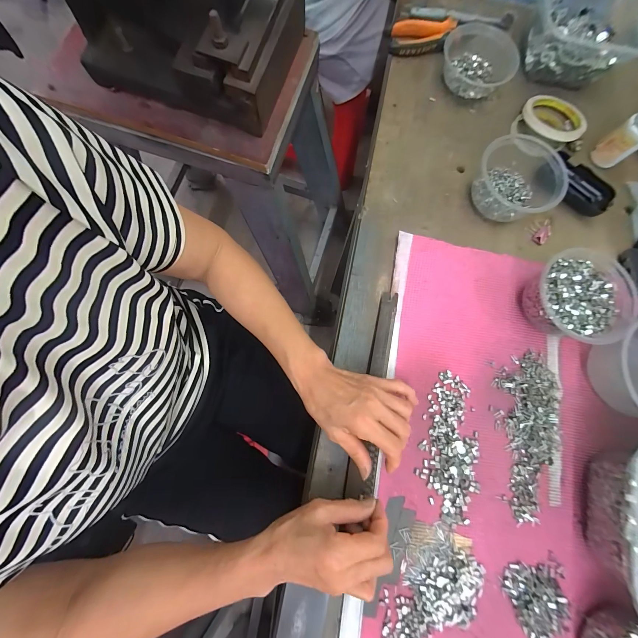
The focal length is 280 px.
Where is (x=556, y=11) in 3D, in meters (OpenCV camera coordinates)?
(0.378, -0.489, 0.446)

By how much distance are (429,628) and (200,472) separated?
40.0 centimetres

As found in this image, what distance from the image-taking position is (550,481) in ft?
1.126

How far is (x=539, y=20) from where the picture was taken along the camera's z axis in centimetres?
44.9

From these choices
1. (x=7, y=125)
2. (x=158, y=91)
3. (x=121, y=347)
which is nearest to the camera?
(x=7, y=125)

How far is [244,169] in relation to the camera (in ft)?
1.602

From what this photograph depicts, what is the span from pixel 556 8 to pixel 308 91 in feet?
1.377

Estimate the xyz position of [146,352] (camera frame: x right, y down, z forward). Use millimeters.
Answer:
(-155, 30, 252)

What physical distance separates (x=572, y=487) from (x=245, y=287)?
46.8 centimetres

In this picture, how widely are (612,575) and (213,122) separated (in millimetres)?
814

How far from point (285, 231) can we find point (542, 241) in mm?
474

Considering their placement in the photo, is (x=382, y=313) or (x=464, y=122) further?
(x=464, y=122)

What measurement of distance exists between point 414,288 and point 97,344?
1.151 feet

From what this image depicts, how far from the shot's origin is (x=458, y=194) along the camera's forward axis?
433 millimetres

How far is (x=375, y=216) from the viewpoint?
16.29 inches

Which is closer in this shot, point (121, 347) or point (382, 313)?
point (121, 347)

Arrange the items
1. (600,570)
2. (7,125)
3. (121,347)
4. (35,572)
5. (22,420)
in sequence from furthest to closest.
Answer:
(600,570), (35,572), (121,347), (22,420), (7,125)

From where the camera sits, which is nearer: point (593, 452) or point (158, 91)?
point (593, 452)

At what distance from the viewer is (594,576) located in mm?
325

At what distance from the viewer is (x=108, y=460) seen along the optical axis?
0.810 feet

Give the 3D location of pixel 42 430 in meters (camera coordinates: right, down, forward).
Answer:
(-0.189, 0.077, 0.192)

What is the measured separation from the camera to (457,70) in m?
0.442

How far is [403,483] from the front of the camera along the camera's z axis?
0.335 m
